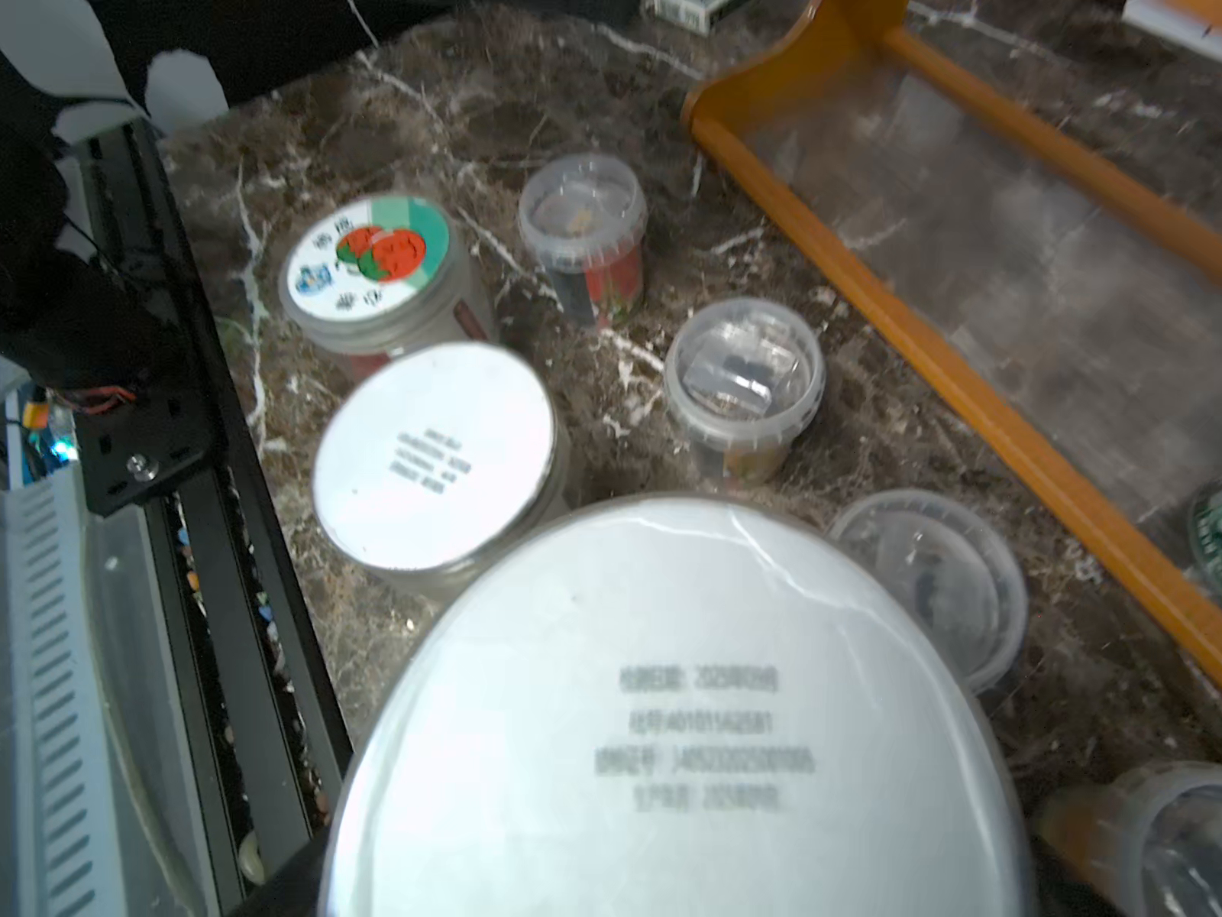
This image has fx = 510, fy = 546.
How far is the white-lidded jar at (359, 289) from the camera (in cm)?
22.0
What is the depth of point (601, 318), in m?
0.312
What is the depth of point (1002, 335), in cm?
29.0
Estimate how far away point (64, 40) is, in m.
0.420
